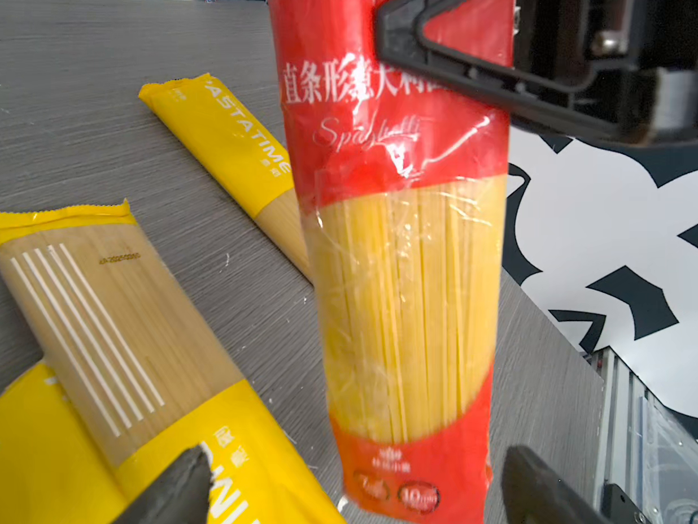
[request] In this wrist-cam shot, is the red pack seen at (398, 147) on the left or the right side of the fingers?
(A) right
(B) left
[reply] A
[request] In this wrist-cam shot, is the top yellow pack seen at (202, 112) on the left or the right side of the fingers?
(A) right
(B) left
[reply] B
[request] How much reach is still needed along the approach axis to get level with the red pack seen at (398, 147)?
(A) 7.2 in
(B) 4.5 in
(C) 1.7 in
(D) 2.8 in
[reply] D
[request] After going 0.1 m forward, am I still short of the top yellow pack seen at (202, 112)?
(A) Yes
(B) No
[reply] A
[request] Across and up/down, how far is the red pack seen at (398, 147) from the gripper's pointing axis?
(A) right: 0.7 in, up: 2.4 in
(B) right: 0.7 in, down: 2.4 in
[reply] A
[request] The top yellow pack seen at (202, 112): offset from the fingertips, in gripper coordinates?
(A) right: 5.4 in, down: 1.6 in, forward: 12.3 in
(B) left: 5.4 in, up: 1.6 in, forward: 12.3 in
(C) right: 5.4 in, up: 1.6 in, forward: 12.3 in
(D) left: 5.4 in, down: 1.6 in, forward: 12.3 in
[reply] B
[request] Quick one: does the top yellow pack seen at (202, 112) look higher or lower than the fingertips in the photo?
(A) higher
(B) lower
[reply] A
